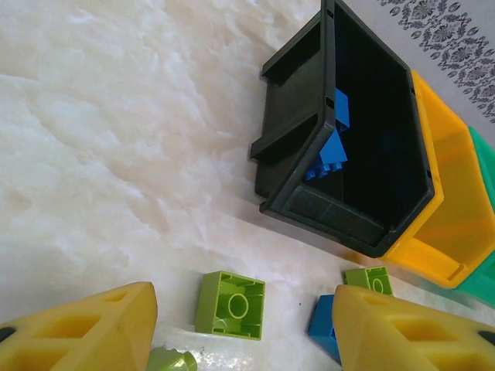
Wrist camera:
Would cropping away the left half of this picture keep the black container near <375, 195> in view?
yes
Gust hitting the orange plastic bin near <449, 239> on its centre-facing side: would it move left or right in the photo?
right
